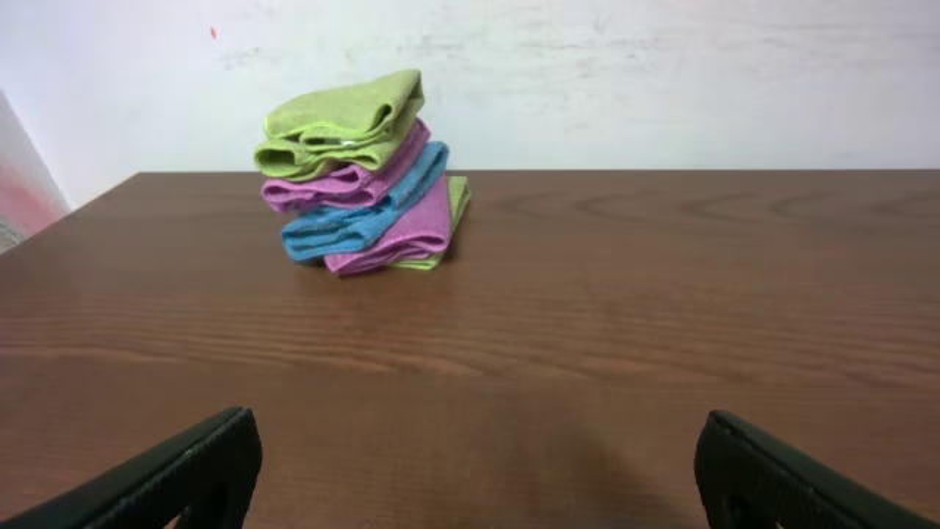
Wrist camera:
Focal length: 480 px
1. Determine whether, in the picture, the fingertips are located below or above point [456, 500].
Above
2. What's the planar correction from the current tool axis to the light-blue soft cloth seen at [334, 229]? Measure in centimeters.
11.8 cm to the left; 8.0 cm down
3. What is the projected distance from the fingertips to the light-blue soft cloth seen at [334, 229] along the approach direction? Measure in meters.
About 0.309 m
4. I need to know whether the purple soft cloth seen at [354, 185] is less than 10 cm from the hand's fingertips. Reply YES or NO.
NO
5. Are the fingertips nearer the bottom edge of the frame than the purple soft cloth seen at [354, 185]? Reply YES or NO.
YES
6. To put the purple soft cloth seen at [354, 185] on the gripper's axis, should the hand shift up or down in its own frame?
Down
